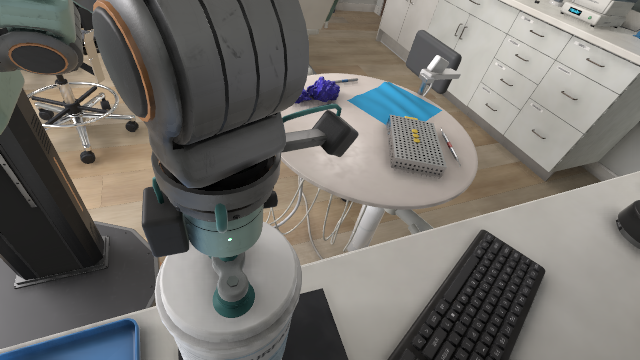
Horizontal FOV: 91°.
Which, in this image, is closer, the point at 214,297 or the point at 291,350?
the point at 214,297

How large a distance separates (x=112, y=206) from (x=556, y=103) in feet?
8.83

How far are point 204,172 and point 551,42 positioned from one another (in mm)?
2610

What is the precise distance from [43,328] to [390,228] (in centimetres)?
144.6

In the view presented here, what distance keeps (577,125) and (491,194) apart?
2.178 ft

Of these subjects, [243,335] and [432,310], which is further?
[432,310]

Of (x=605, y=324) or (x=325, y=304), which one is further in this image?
(x=605, y=324)

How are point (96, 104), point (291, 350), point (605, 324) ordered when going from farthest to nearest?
1. point (96, 104)
2. point (605, 324)
3. point (291, 350)

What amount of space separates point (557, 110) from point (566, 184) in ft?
1.93

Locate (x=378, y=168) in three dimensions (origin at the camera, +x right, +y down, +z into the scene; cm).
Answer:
(13.2, -2.6, 71.6)

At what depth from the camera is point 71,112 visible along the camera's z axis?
68.14 inches

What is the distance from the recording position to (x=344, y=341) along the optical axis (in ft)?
1.51

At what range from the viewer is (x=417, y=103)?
96.8cm

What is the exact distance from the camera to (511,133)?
2394 millimetres

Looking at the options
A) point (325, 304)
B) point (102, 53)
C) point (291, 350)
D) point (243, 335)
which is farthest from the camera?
point (325, 304)

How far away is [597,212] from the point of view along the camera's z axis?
77.3cm

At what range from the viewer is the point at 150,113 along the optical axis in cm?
11.8

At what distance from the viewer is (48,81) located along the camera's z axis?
2.16 metres

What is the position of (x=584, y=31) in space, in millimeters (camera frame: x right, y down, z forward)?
(1556, -873, 1862)

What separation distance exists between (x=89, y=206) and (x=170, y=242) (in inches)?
65.60

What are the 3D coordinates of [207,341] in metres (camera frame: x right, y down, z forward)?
(-0.086, 0.123, 0.241)

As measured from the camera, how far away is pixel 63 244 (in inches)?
36.85

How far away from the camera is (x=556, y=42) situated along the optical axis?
2.02 meters
